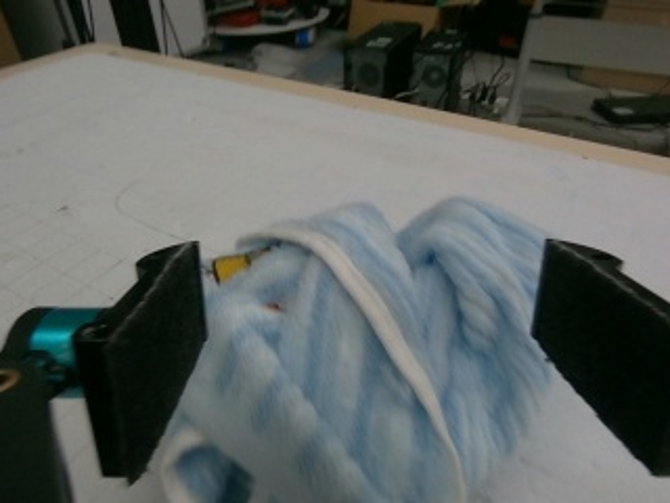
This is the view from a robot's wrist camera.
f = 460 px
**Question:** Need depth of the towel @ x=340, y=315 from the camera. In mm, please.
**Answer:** 111 millimetres.

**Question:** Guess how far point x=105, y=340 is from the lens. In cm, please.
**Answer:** 6.0 centimetres.

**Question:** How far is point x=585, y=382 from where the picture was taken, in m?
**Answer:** 0.083 metres.

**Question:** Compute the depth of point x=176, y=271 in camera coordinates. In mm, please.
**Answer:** 83 millimetres.

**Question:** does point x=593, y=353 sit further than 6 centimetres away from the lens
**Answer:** Yes.

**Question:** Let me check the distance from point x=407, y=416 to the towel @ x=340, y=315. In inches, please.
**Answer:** 1.1 inches.

